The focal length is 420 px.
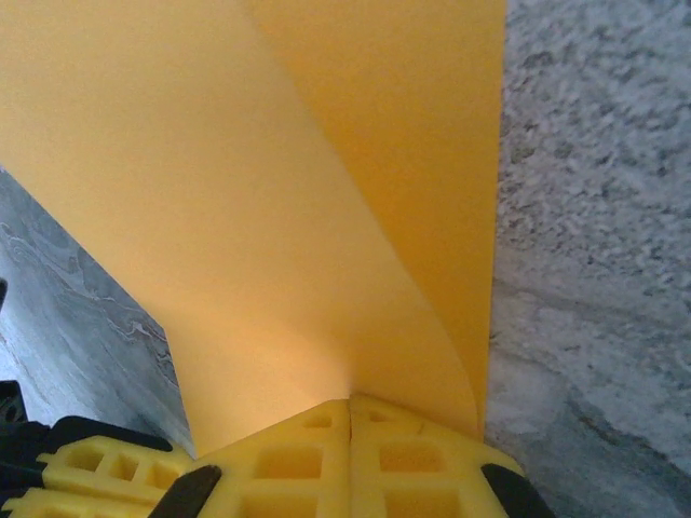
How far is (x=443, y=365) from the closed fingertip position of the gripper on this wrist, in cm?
2.9

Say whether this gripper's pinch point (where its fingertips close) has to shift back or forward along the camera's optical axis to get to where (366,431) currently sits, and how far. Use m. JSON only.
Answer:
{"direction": "back", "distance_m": 0.019}

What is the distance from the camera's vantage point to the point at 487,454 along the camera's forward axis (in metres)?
0.066

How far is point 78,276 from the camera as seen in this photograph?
0.541ft

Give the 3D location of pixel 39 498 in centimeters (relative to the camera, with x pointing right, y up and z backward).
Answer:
(-8.7, -6.7, -11.8)

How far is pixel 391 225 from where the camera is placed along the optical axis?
0.074 m

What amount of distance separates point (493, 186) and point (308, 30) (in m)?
0.041

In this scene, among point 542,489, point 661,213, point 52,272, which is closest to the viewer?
point 661,213

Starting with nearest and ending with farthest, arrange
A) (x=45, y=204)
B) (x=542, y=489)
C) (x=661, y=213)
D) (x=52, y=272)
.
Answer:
(x=661, y=213)
(x=542, y=489)
(x=45, y=204)
(x=52, y=272)

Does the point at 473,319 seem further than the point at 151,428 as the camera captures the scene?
No

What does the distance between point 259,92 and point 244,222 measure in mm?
29

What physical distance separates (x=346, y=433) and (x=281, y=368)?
0.034 meters

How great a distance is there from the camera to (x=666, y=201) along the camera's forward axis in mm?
51

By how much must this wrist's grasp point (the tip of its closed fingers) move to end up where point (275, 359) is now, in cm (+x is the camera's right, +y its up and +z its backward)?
(-1.9, 1.1, -1.1)

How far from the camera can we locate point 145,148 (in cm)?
10.9

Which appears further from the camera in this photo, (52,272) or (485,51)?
(52,272)

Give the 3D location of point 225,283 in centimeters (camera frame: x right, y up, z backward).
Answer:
(-3.1, -0.6, -10.8)

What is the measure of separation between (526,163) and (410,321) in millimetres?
33

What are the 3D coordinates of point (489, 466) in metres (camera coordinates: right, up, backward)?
(0.021, -0.031, -0.062)

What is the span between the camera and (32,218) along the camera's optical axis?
0.576 feet

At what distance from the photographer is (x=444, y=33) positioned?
0.060 m

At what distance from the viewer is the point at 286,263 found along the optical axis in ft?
0.301

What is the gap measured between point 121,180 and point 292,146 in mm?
68

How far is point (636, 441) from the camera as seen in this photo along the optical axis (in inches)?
2.42

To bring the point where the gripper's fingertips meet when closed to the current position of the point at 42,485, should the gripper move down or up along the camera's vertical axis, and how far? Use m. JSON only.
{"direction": "down", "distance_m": 0.032}

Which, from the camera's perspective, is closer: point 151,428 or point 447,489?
point 447,489

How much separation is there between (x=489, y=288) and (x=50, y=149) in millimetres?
145
